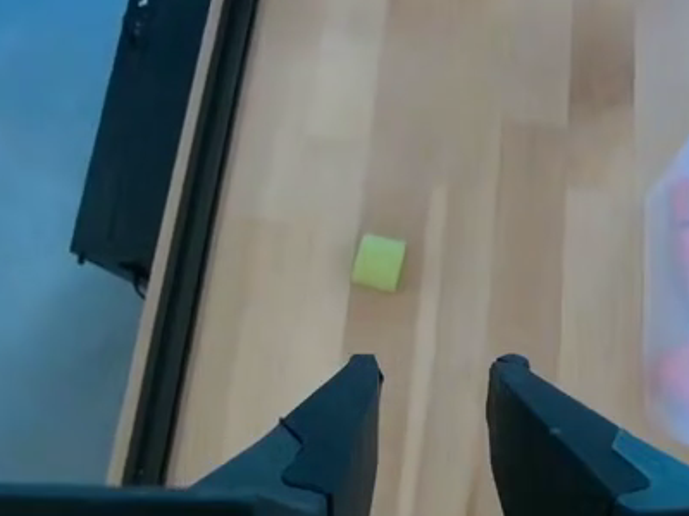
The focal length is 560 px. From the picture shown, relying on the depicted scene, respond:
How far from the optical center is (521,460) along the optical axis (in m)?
0.080

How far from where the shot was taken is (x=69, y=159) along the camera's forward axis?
4.556 feet

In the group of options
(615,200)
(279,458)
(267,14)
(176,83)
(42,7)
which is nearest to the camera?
(279,458)

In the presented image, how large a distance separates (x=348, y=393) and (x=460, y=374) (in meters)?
0.288

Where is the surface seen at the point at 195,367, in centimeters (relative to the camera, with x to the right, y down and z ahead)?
(-9.8, 7.3, 37.4)

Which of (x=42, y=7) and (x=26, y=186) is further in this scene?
(x=42, y=7)

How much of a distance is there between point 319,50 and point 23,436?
113.3 centimetres

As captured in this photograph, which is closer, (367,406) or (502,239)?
(367,406)

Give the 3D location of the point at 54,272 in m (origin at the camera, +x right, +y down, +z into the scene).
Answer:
(-0.654, 0.035, 1.302)

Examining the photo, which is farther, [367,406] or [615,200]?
[615,200]

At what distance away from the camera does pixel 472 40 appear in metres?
0.430

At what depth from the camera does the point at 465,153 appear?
40.2cm

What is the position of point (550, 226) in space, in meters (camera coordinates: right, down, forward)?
(0.144, -0.022, 0.381)

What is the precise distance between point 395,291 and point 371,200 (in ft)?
0.225

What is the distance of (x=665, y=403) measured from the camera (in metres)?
0.312

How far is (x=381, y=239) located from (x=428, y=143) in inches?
3.25

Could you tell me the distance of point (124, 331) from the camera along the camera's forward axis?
1.241 m

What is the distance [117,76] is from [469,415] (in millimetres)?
761

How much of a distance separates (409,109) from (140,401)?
27.6cm

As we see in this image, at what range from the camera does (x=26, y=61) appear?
4.891 feet

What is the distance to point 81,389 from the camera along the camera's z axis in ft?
3.978

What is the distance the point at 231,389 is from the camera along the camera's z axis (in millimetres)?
367

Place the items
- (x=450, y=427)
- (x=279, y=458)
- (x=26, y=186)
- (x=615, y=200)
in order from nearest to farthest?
(x=279, y=458), (x=450, y=427), (x=615, y=200), (x=26, y=186)
